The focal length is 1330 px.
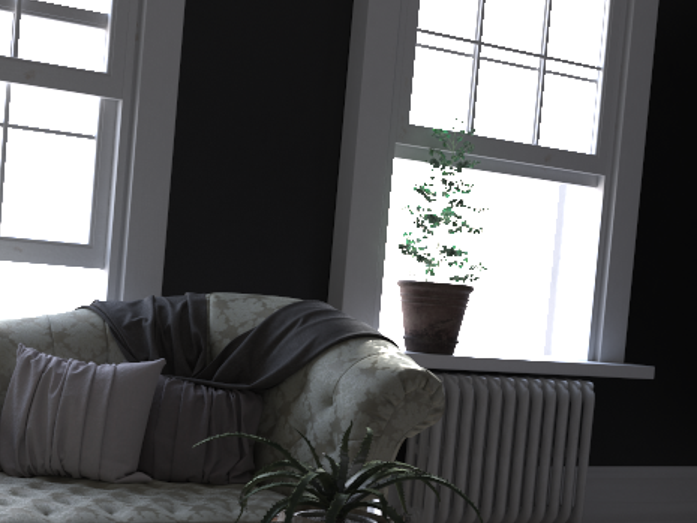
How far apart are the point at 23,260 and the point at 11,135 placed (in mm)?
510

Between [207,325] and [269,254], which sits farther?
[269,254]

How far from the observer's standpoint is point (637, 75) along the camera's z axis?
23.6 ft

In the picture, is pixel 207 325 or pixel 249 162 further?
pixel 249 162

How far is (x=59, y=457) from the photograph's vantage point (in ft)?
14.8

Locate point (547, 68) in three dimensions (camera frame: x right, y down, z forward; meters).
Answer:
(1.02, -0.99, 6.92)

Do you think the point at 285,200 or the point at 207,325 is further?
the point at 285,200

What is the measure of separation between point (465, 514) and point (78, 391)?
2484 mm

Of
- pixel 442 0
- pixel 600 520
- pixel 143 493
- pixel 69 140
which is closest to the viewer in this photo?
pixel 143 493

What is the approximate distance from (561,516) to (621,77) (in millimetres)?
2345

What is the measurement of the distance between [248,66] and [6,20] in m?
1.16

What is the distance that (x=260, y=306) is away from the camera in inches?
202

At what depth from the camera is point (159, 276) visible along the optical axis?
5.70 m

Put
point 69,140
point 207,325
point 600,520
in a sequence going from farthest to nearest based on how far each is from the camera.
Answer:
point 600,520
point 69,140
point 207,325

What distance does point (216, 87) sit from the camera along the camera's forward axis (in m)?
5.98

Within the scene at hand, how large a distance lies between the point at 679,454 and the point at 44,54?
4.34 metres

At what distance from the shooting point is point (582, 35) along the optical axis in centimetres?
704

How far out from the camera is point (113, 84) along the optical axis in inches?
220

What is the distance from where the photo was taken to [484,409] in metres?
6.38

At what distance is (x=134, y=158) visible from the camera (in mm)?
5622

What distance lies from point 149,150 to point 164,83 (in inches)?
11.6

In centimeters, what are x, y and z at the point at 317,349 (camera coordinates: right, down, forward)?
(-12, 32, 484)

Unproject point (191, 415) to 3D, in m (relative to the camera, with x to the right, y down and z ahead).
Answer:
(-0.57, 0.56, 4.76)
